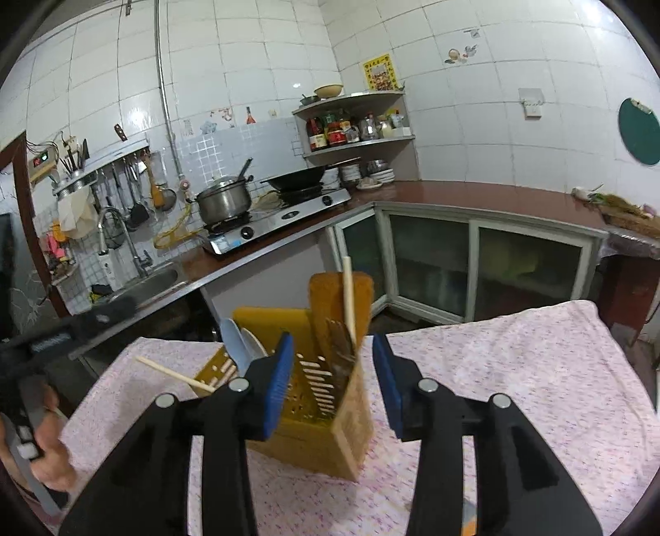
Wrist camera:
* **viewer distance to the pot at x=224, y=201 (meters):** 0.965
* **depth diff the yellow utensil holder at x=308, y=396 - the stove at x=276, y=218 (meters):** -0.763
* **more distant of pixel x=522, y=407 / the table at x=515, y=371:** table at x=515, y=371
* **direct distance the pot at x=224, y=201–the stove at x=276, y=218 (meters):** 0.235
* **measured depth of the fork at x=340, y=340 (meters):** 0.190
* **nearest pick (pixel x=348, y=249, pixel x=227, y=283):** pixel x=227, y=283
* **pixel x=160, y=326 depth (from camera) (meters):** 0.787
